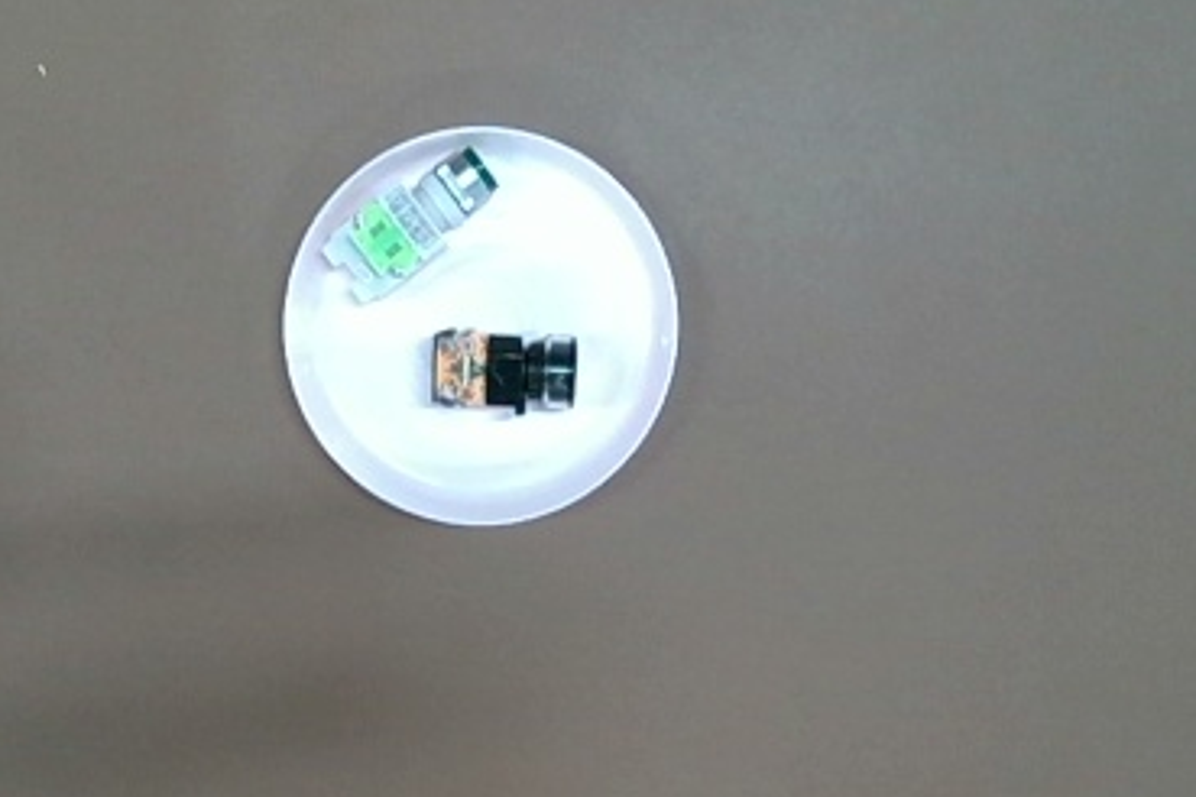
Operator: Check whether the plate at (x=562, y=254) measures more than 0.1 metres from side to side.
a) Yes
b) No
Robot: a)
